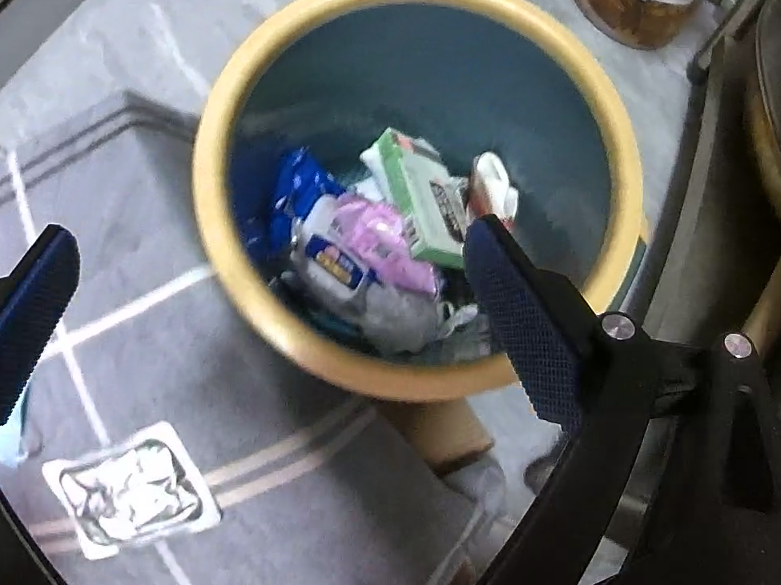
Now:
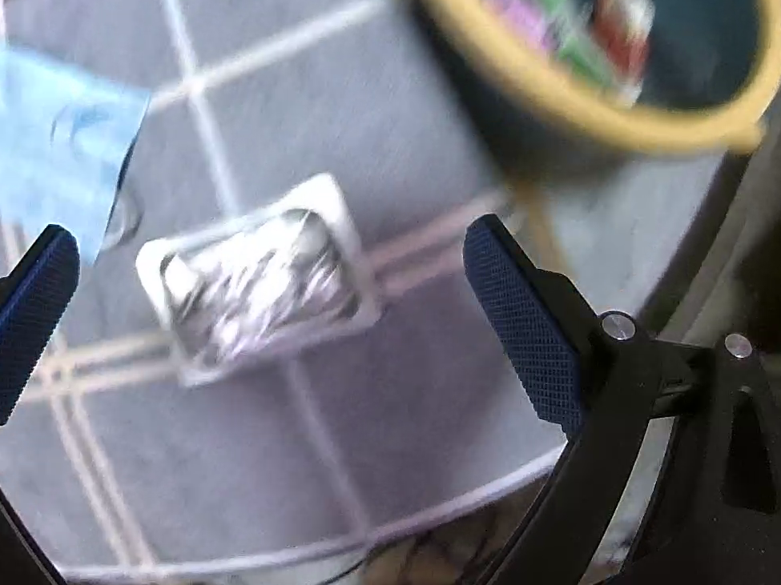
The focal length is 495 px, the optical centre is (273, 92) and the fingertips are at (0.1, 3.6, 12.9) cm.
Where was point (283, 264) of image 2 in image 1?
[143, 480]
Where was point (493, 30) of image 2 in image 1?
[271, 328]
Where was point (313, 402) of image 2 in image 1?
[184, 573]
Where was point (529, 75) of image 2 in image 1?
[303, 359]
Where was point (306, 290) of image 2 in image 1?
[162, 499]
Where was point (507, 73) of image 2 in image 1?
[287, 358]
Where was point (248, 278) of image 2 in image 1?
[118, 489]
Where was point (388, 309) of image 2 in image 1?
[228, 512]
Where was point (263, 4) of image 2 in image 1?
[111, 274]
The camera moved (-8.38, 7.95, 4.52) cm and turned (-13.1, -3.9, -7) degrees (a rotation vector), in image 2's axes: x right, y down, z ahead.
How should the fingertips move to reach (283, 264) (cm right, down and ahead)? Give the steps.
Same point in image 1: (143, 480)
Lens distortion: too large to triangulate
Depth ~ 20.8 cm
Right of the camera ~ 0.5 cm
Down from the camera ~ 7.6 cm
From the fingertips = (right, down, depth) - fingertips = (0.5, 7.6, 20.8) - (0.1, 3.6, 12.9) = (0.4, 4.0, 7.9) cm
Between the fingers? no
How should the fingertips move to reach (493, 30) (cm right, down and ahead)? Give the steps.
Same point in image 1: (271, 328)
Lens distortion: too large to triangulate
Depth ~ 18.2 cm
Right of the camera ~ 8.8 cm
Down from the camera ~ -2.4 cm
From the fingertips = (right, down, depth) - fingertips = (8.8, -2.4, 18.2) - (0.1, 3.6, 12.9) = (8.7, -6.0, 5.3) cm
Between the fingers? no
